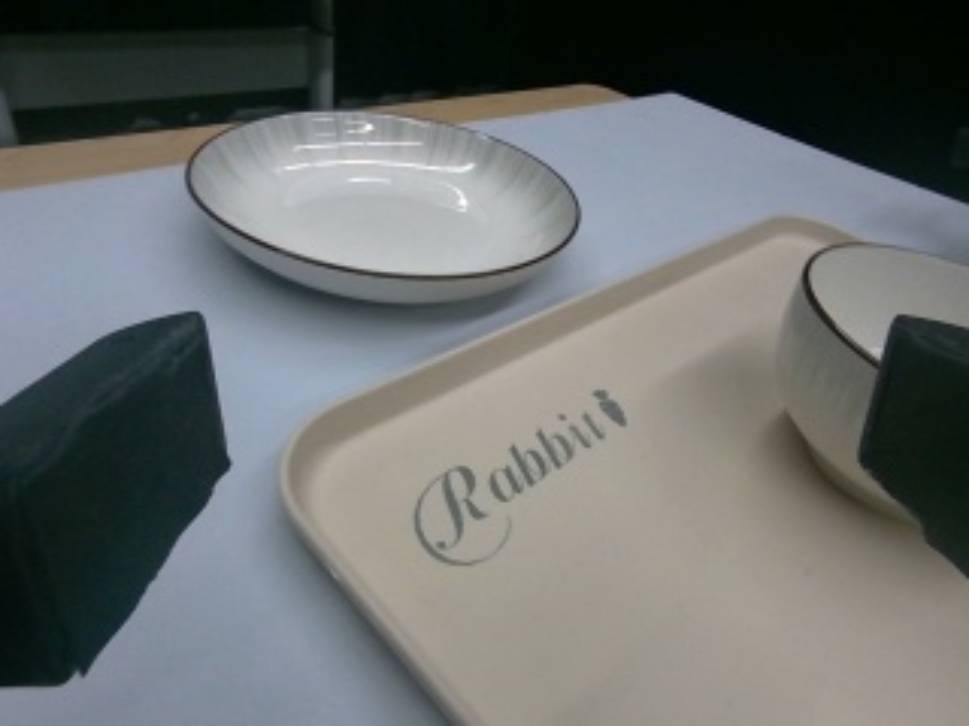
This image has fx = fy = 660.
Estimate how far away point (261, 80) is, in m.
1.713
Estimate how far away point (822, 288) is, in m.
0.246
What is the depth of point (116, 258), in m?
0.278
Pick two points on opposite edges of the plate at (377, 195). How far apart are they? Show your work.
Real span ≈ 17.1 cm
Edge pixels: (190, 187), (575, 229)
Span in the image = √((575 - 190)² + (229 - 187)²) = 387 px
